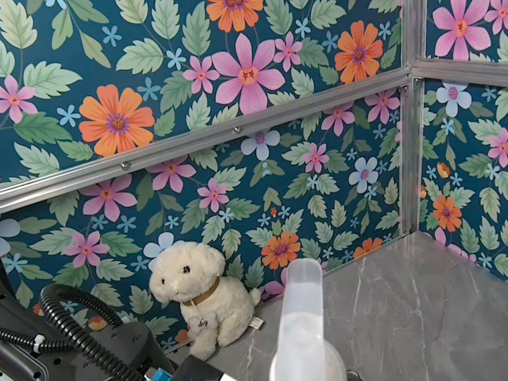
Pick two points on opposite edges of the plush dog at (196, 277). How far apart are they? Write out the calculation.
True size ≈ 22.4 cm
Opposite edges: (174, 243), (236, 339)
Size in the image = √((236 - 174)² + (339 - 243)²) = 114 px
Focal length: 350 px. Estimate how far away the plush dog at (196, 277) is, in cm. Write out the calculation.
Distance = focal length · true size / size in the image = 350 · 22.4 / 114 = 68.8 cm
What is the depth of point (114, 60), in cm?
56.5
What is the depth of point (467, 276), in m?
0.77
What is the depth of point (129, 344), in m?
0.28
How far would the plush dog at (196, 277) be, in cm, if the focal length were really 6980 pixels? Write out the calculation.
Distance = focal length · true size / size in the image = 6980 · 22.4 / 114 = 1371.5 cm
